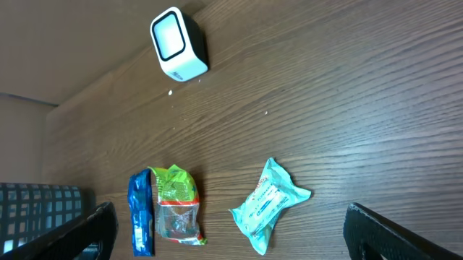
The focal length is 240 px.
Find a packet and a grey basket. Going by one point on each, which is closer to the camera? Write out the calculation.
Packet: pixel (275, 195), depth ≈ 33.8 cm
Grey basket: pixel (39, 206), depth ≈ 58.4 cm
Comparison: 33.8 < 58.4
Closer to the camera: packet
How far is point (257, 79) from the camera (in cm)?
42.9
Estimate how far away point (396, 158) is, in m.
0.298
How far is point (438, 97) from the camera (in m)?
0.284
